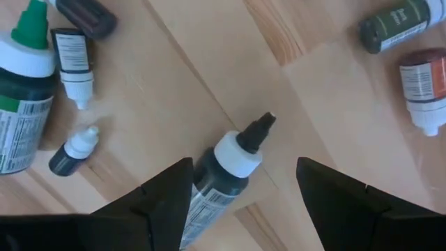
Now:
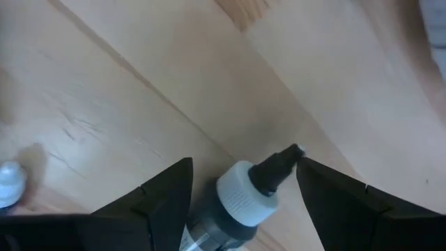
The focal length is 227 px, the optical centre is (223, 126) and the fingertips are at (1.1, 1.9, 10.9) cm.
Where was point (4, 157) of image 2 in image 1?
[90, 122]
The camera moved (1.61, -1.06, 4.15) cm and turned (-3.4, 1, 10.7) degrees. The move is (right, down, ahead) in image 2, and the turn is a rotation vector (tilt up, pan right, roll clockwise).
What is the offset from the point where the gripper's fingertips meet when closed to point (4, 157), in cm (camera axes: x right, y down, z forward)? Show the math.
Same point in image 1: (90, 122)
Lens distortion: small
Corrected for the turn = (90, 122) rotated by (3.4, -1, -10.7) degrees = (85, 134)
Shift in x = 85 - 4 = 81 px
Pixels from centre = 85 - 223 = -138 px
Depth = (focal length * move right - pixels from centre * move ahead) / shift = (227 * 1.61 - (-138) * 4.15) / 81 = (365.47 - (-572.7)) / 81 = 938.17 / 81 = 11.6 cm
Right of the camera = (x - centre x) * depth / focal length = (4 - 223) * 11.6 / 227 = -11.2 cm
Down from the camera = (y - centre y) * depth / focal length = (157 - 126) * 11.6 / 227 = 1.6 cm
From the fingertips = (right, down, depth) - fingertips = (-11.2, 1.6, 11.6) - (1.1, 1.9, 10.9) = (-12.3, -0.3, 0.7) cm
Between the fingers? no
